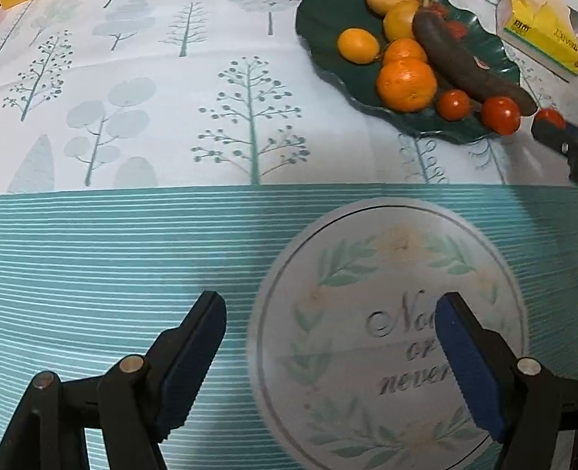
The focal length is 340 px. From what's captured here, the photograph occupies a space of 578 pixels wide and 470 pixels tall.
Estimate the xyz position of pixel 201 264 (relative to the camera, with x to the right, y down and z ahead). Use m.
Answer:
(-0.055, 0.019, 0.205)

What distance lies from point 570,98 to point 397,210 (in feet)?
1.147

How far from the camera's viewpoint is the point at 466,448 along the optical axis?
0.174 meters

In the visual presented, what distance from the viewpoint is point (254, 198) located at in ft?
0.731

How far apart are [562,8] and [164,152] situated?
0.563 meters

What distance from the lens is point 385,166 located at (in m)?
0.240

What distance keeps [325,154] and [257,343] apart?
0.138m

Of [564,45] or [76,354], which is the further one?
[564,45]

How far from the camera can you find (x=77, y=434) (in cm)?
6.7

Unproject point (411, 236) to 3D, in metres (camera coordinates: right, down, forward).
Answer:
(0.085, 0.002, 0.223)

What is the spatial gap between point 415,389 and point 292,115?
0.215 metres

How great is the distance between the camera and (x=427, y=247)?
221mm

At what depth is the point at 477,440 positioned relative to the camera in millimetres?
177

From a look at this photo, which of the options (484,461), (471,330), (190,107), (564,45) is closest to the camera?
(471,330)

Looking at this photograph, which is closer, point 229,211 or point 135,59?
point 229,211

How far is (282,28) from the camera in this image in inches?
11.15

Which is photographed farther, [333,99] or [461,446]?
[333,99]

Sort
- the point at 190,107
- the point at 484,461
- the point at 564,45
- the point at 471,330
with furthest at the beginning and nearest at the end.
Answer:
the point at 564,45
the point at 190,107
the point at 484,461
the point at 471,330

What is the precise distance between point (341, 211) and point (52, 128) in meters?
0.253

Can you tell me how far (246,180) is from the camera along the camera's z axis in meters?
0.226

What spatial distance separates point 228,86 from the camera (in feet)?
0.828

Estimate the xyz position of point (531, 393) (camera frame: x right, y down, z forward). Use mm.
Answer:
(56, 40, 59)
